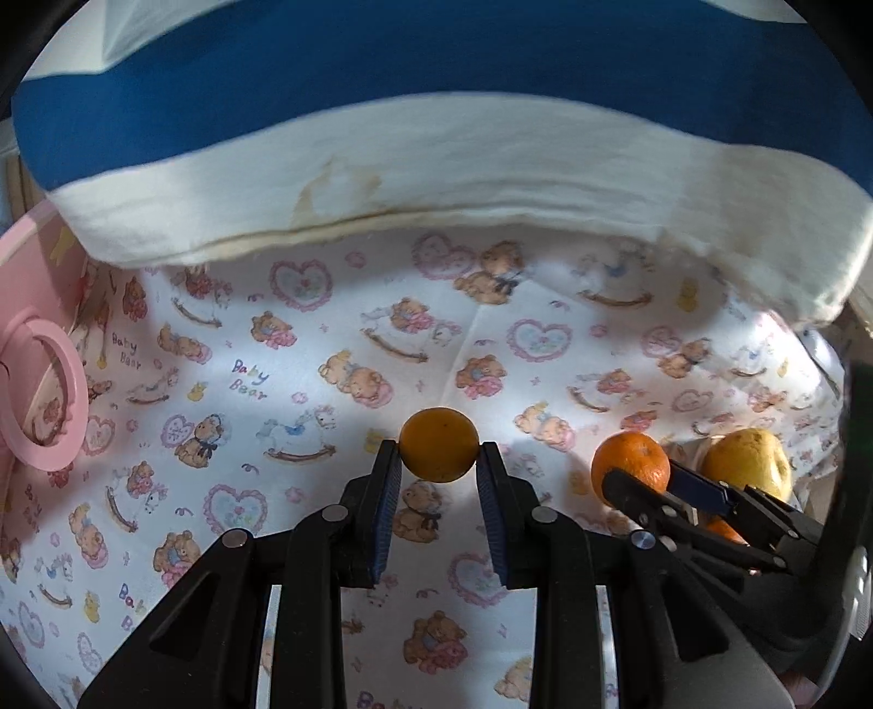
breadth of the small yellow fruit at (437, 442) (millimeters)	28
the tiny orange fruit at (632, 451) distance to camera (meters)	0.159
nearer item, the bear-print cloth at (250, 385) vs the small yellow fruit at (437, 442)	small yellow fruit
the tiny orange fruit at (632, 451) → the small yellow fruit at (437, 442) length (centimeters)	12.2
